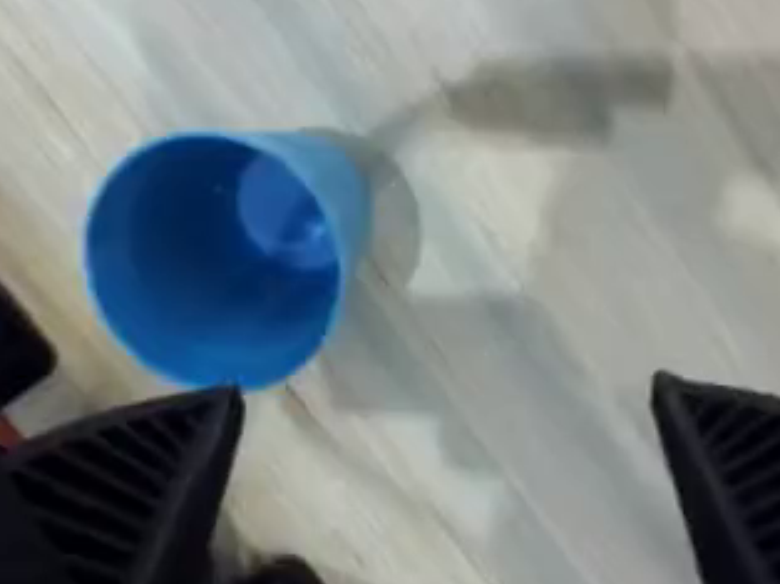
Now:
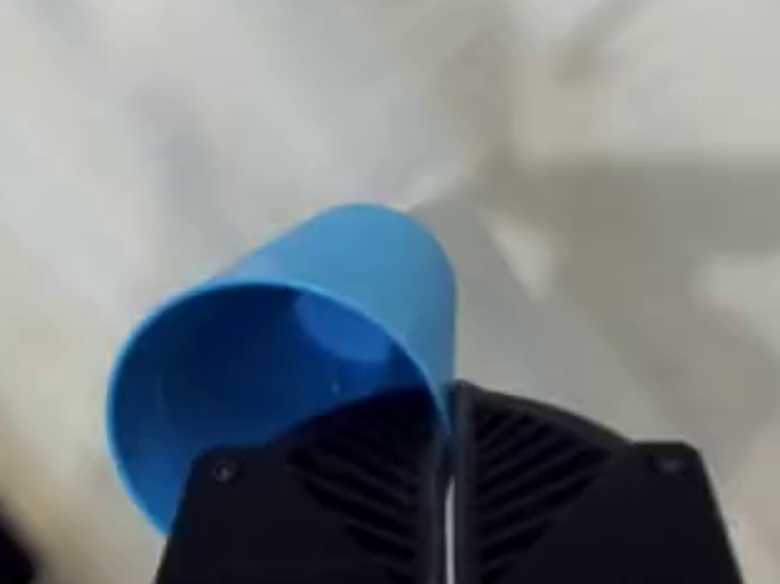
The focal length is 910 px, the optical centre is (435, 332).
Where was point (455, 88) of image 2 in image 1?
out of view
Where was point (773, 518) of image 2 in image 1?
out of view
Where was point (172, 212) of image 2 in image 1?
out of view
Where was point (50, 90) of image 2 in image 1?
out of view
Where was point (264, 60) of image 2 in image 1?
out of view
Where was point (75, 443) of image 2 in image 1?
hidden
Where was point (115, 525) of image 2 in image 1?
hidden
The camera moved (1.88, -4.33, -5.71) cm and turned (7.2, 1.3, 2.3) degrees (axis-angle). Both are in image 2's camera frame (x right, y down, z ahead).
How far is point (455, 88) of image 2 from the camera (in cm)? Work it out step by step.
Same point in image 1: out of view, so can't triangulate
Estimated depth ≈ 37.7 cm
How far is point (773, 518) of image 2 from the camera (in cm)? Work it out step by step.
Same point in image 1: out of view, so can't triangulate
Estimated depth ≈ 40.5 cm
